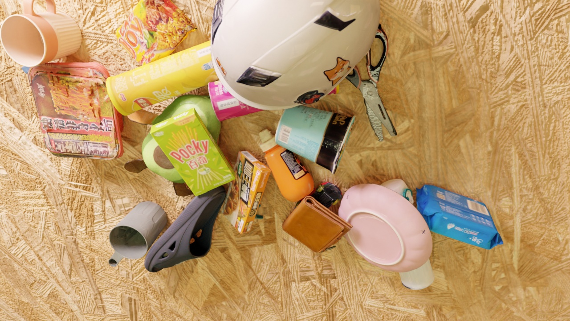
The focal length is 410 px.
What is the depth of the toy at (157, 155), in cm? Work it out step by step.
Opposite edges: (206, 96), (165, 179)
Real span: about 17.7 cm
Apparent span = sqrt((206 - 165)^2 + (179 - 96)^2) = 93 px
Distance from the camera = focal length * real span / apparent span = 410 * 17.7 / 93 = 78.0 cm
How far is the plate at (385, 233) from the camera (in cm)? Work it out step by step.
Opposite edges: (345, 235), (431, 235)
Real span: about 15.9 cm
Apparent span = 431 - 345 = 86 px
Distance from the camera = focal length * real span / apparent span = 410 * 15.9 / 86 = 75.8 cm
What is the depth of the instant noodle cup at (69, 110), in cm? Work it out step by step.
Opposite edges: (75, 62), (75, 157)
Real span: about 18.2 cm
Apparent span = 157 - 62 = 95 px
Distance from the camera = focal length * real span / apparent span = 410 * 18.2 / 95 = 78.5 cm
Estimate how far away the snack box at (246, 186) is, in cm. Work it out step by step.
Opposite edges: (255, 157), (235, 228)
Real span: about 14.5 cm
Apparent span = sqrt((255 - 235)^2 + (228 - 157)^2) = 74 px
Distance from the camera = focal length * real span / apparent span = 410 * 14.5 / 74 = 80.3 cm
